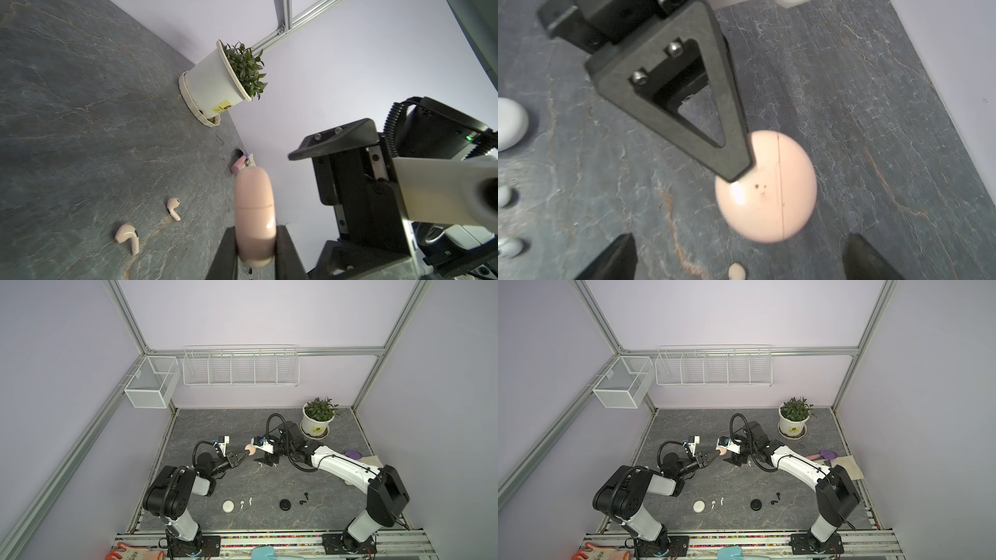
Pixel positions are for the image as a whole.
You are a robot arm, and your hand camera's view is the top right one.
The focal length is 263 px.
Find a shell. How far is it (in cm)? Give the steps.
Location: (780, 182)
Edges: (737, 231), (802, 148)
Apparent size = √((802 - 737)² + (231 - 148)²) = 105 px
Physical size ≈ 4.9 cm
Distance from the camera = focal length · physical size / apparent size = 263 · 4.9 / 105 = 12.3 cm
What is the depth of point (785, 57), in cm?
40.1
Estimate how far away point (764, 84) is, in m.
0.368
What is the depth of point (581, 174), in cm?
25.5
